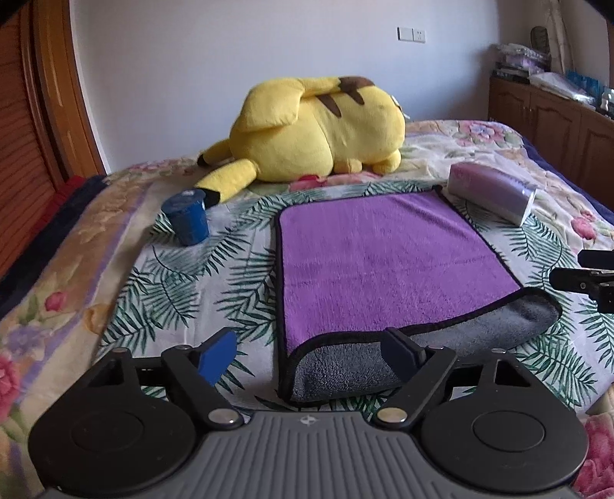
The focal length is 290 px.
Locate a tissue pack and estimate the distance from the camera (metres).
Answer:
[491, 190], 0.384 metres

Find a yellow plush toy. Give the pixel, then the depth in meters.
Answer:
(319,130), 0.524 meters

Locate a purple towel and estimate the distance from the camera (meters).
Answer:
(384, 265), 0.320 meters

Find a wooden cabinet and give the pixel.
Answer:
[557, 115]

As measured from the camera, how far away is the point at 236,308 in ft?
0.957

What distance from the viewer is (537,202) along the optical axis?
45.9 cm

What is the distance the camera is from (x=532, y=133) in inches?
42.21

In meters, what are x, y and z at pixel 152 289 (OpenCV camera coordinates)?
(-0.199, 0.030, 0.323)

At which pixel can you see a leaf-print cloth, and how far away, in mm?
[184, 284], 328 mm

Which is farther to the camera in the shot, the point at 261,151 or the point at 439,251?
the point at 261,151

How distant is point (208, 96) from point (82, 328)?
141.0cm

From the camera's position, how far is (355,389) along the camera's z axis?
0.196 metres

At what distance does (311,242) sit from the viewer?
364mm

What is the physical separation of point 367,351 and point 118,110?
5.880ft

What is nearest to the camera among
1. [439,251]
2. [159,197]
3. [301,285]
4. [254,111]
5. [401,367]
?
[401,367]

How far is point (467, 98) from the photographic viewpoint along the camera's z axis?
1.348 metres

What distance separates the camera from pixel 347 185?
49.3 centimetres

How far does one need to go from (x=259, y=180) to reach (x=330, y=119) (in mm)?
192

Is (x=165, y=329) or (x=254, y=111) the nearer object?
(x=165, y=329)

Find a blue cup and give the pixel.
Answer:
[186, 217]

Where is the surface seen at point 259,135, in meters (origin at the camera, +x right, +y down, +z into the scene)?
(-0.095, -0.246, 0.494)

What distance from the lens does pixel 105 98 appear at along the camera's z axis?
3.663 feet

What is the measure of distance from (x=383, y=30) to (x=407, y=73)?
11.42 inches
